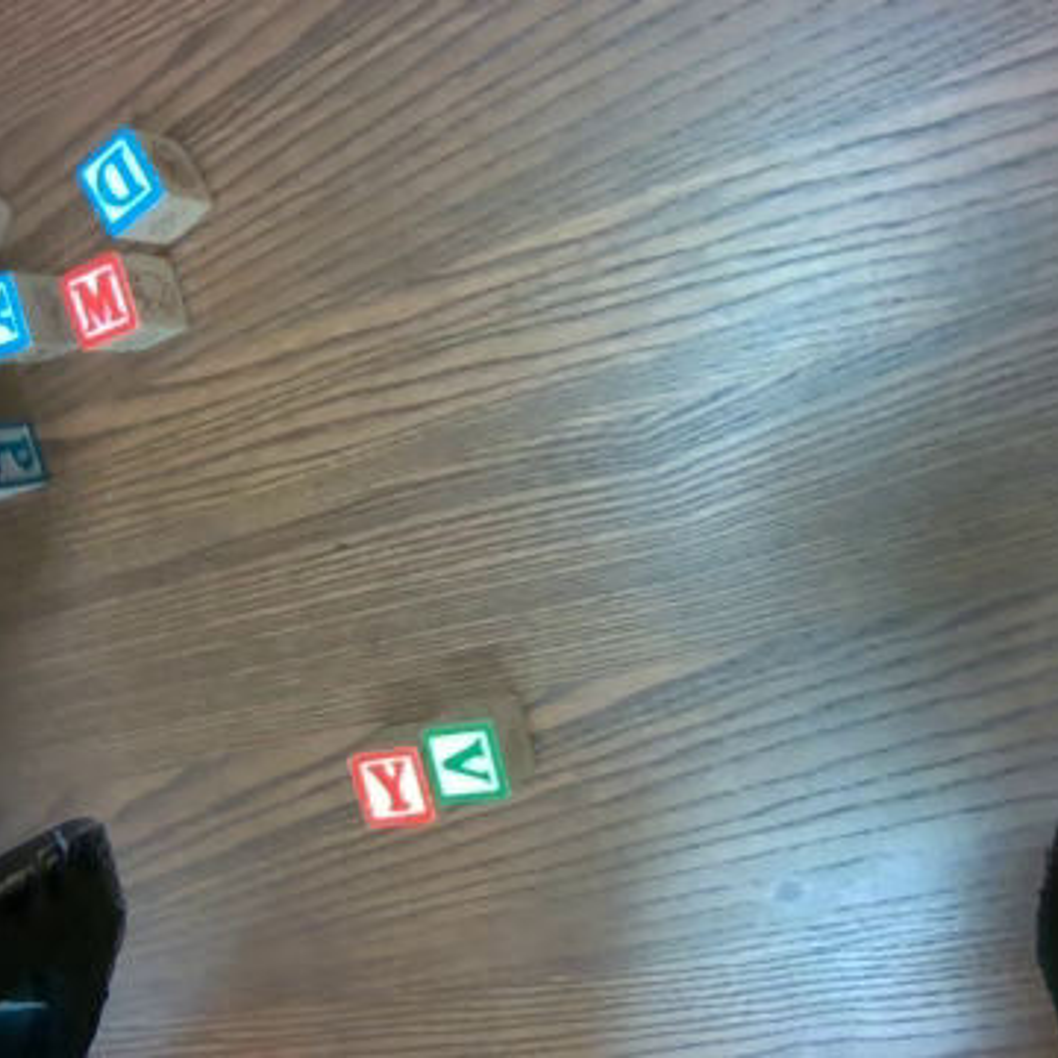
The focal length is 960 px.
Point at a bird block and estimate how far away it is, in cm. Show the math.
Position in the image: (142, 180)
Opposite edges: (101, 216), (186, 159)
Size in pixels = √((186 - 101)² + (216 - 159)²) = 102 px
Real size ≈ 3.8 cm
Distance = focal length · real size / size in pixels = 960 · 3.8 / 102 = 35.8 cm
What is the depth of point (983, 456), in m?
0.309
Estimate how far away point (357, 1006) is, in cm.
42.1
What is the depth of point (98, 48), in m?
0.379
